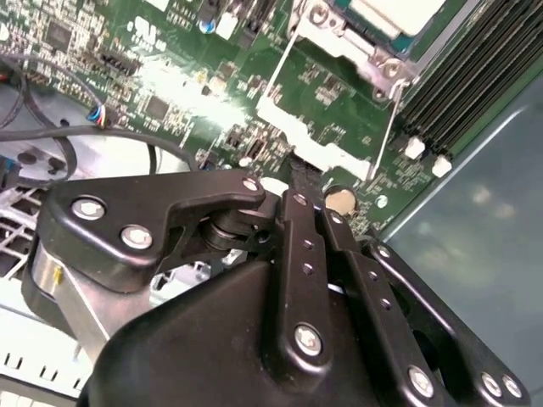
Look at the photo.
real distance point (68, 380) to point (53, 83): 166 mm
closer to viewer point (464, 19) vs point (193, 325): Point (193, 325)
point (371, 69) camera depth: 168 mm
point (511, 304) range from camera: 260 mm
